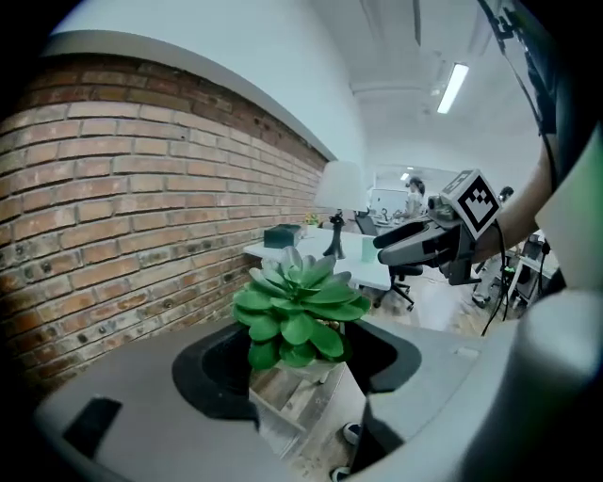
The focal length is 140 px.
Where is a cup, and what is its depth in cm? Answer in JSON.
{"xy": [369, 251], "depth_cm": 52.0}
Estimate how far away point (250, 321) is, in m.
0.084
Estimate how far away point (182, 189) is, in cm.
39.6
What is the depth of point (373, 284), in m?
0.389
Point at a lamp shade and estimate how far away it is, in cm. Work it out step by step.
Pixel: (340, 189)
Edge pixels: (319, 183), (363, 187)
Size in the image = √((363 − 319)² + (187 − 183)²) = 44 px
Actual size ≈ 15.3 cm
Depth = focal length × actual size ÷ size in the image = 140 × 15.3 ÷ 44 = 48.7 cm
